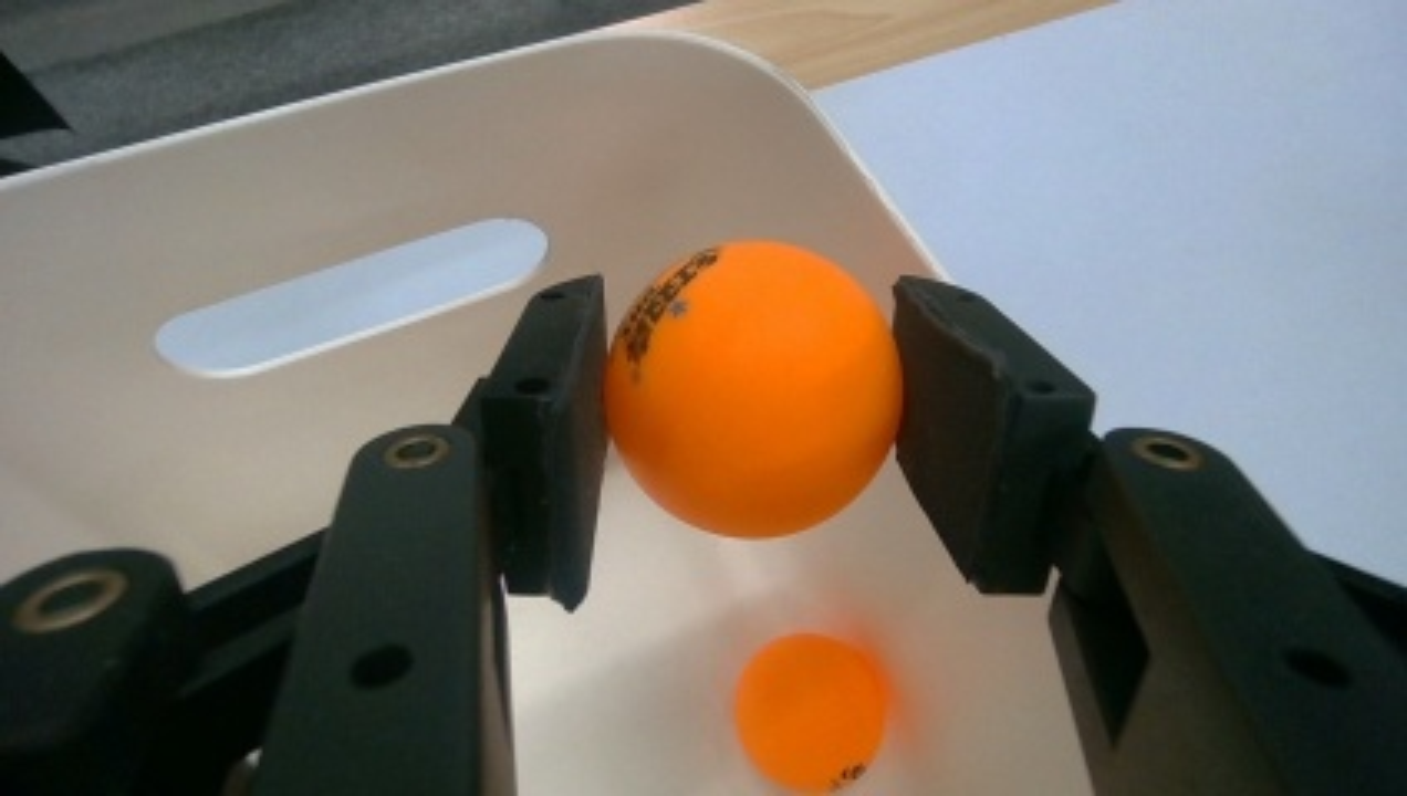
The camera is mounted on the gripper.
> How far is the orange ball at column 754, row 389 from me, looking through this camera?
Maybe 98 mm.
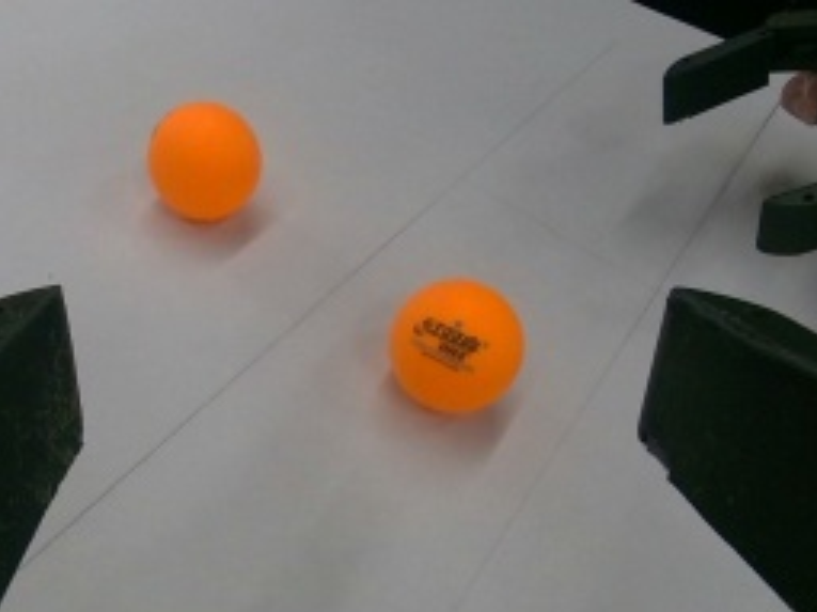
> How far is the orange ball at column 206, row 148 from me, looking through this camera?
Maybe 230 mm.
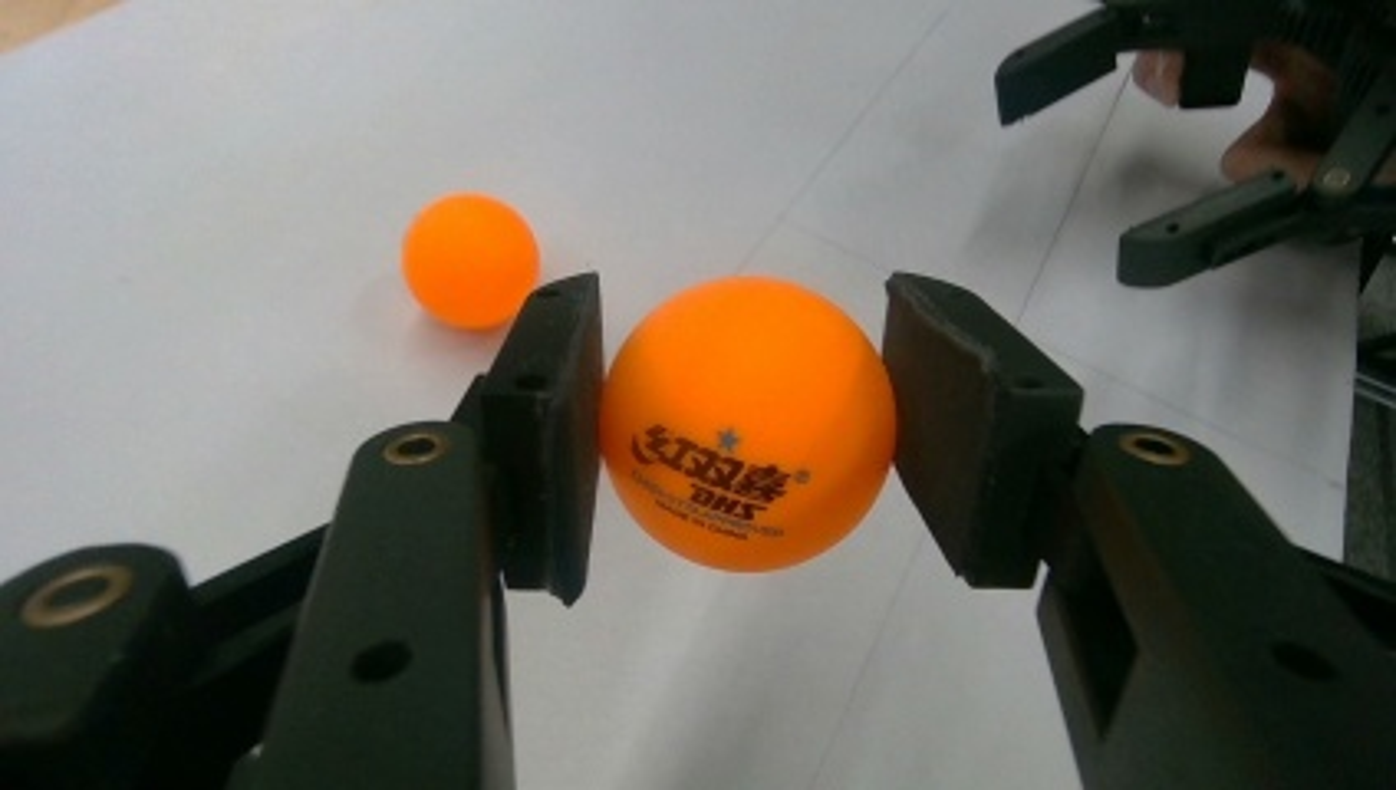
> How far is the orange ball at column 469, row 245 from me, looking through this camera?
Maybe 200 mm.
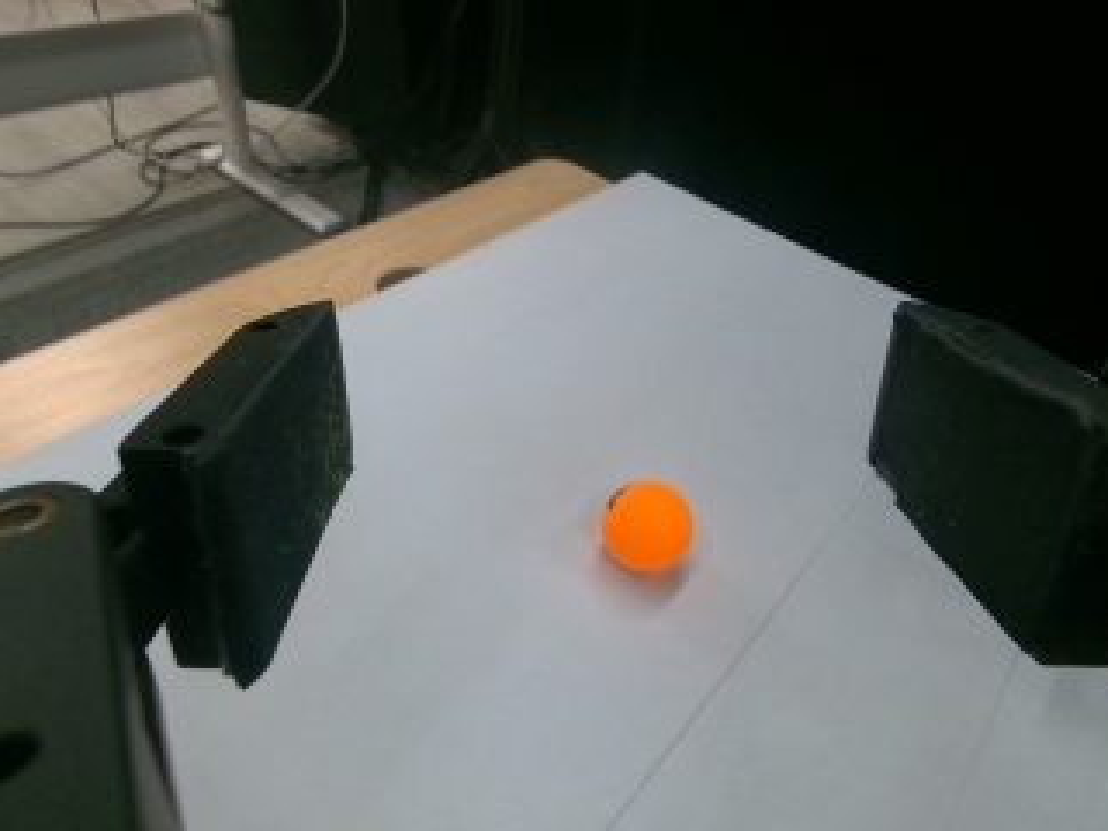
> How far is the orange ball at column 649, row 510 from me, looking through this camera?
Maybe 318 mm.
